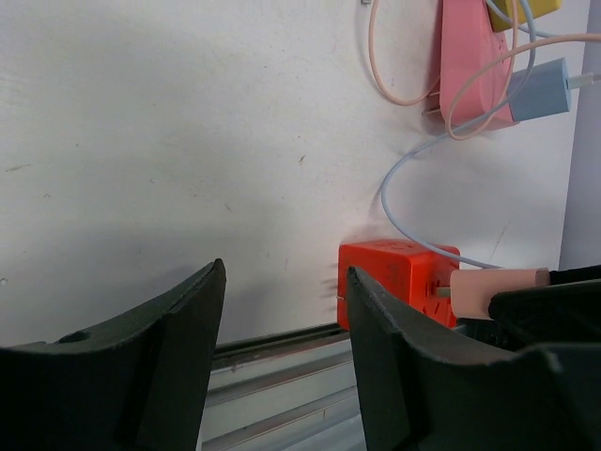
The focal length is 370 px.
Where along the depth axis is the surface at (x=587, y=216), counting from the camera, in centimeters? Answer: 62cm
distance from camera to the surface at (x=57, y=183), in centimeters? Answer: 15cm
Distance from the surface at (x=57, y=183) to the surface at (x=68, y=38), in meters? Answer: 0.06m
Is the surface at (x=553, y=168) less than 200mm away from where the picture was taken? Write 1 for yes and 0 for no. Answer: 0
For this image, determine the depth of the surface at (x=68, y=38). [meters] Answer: 0.15m
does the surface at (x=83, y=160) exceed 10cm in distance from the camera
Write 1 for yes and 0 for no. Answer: 1
